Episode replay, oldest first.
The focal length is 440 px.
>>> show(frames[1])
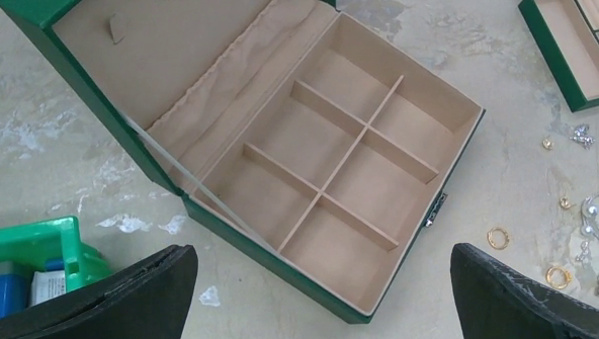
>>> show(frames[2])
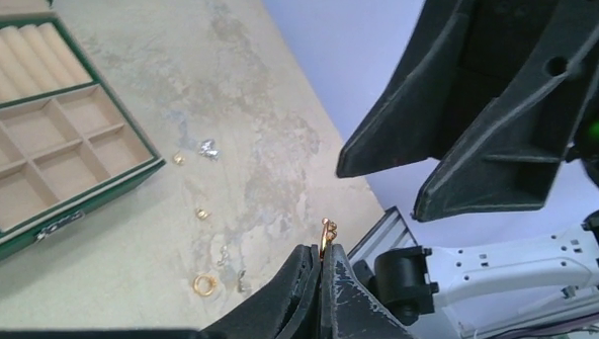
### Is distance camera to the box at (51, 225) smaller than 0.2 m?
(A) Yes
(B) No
(B) No

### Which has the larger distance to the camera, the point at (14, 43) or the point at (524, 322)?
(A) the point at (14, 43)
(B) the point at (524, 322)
(B) the point at (524, 322)

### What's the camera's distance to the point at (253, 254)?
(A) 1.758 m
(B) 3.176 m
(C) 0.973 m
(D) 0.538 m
(D) 0.538 m

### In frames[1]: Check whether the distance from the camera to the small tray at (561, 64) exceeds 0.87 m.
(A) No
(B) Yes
(A) No

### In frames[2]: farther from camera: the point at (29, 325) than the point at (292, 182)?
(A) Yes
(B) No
(B) No

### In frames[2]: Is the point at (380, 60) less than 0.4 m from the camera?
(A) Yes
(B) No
(B) No

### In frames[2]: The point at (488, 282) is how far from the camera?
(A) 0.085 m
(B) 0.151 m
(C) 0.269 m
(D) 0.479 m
(D) 0.479 m

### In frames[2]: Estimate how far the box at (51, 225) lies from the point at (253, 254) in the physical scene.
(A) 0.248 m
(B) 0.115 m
(A) 0.248 m

